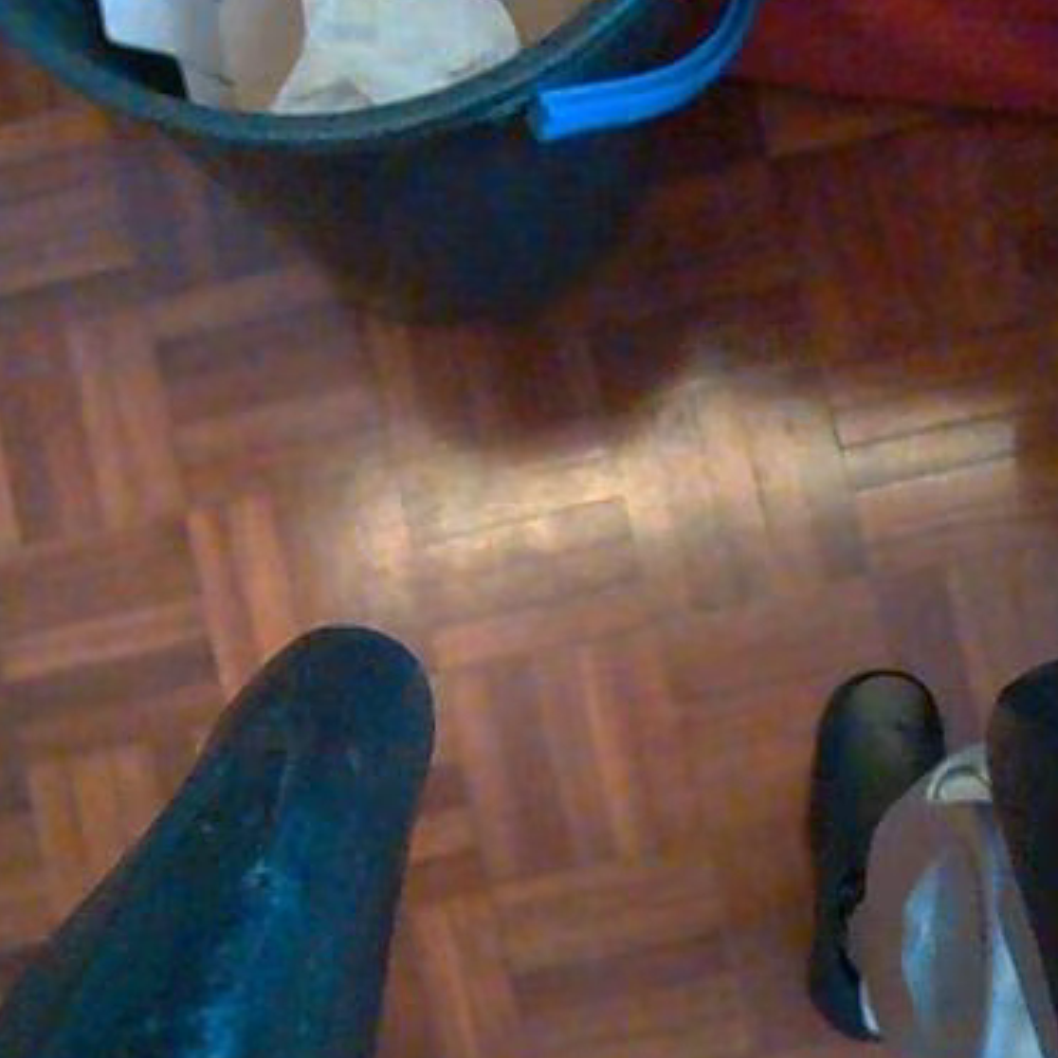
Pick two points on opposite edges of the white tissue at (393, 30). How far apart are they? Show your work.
True size ≈ 9.0 cm
Edge pixels: (301, 46), (506, 12)
Size in pixels = sqrt((506 - 301)^2 + (46 - 12)^2) = 208 px
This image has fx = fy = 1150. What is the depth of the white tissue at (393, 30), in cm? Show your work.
Depth = focal length * true size / size in pixels = 1150 * 9.0 / 208 = 49.8 cm
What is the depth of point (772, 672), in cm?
61.3
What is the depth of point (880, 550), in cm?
61.0
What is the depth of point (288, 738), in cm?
7.7
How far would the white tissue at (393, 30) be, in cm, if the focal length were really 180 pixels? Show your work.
Depth = focal length * true size / size in pixels = 180 * 9.0 / 208 = 7.8 cm
